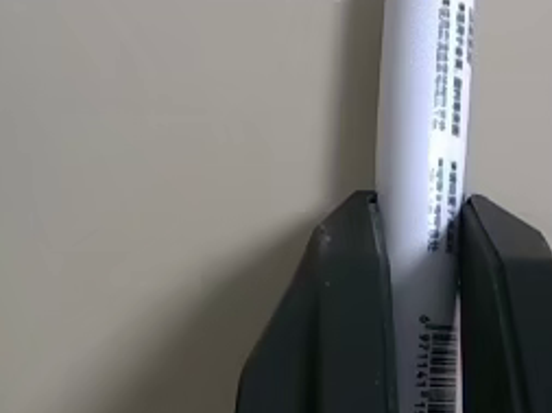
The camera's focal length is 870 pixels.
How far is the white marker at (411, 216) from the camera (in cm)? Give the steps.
True size ≈ 1.0 cm
Edges: (383, 215), (457, 218)
Size in the image = √((457 − 383)² + (218 − 215)²) = 74 px
Distance from the camera = focal length × true size / size in the image = 870 × 1.0 / 74 = 11.8 cm
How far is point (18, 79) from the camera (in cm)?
13.8
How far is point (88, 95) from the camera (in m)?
0.137
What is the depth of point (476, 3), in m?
0.140
